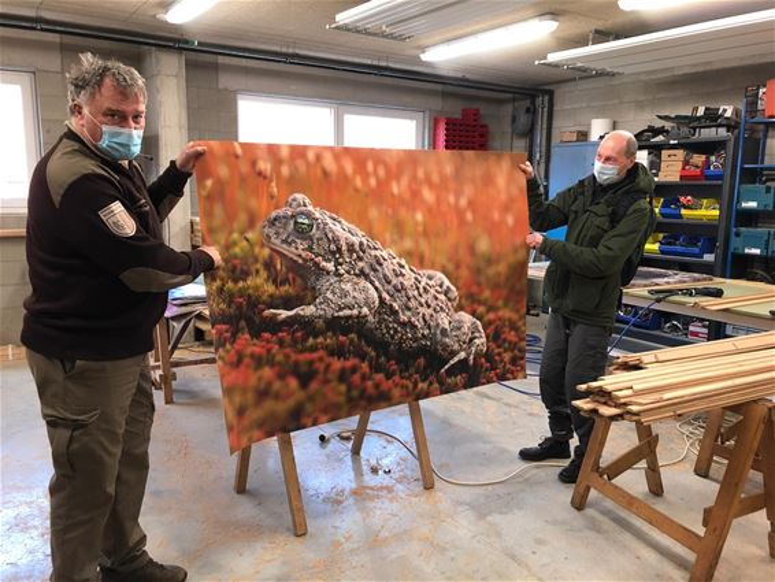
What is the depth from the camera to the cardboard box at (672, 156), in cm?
553.1
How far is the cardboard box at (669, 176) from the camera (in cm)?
556.2
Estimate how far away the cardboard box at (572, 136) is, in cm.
651.6
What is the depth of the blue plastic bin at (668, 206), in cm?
557.8
